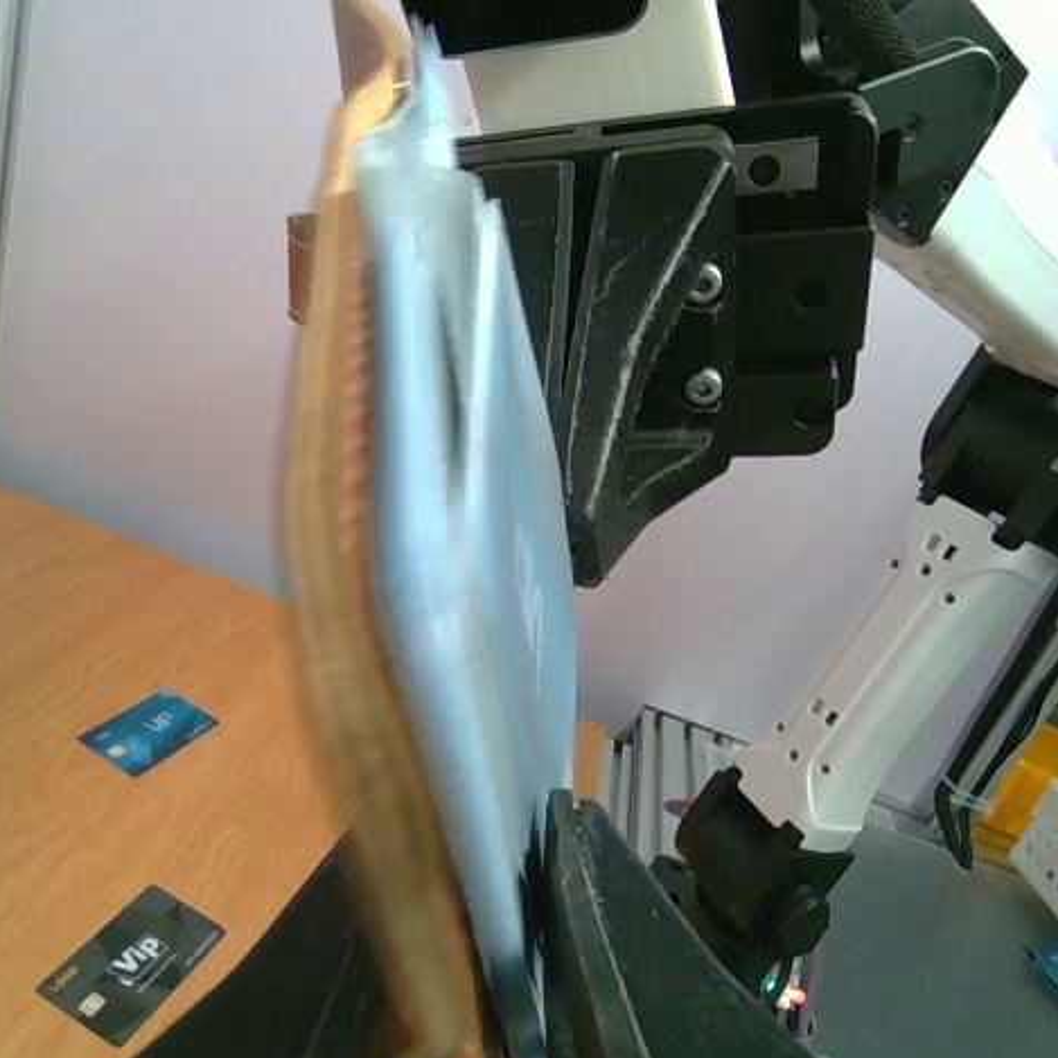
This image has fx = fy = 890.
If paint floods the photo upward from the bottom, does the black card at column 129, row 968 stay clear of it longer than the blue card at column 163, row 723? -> no
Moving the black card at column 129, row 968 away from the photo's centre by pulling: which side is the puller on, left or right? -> left
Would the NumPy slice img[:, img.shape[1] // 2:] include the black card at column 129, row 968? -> no
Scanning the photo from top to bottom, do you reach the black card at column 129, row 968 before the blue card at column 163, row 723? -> no
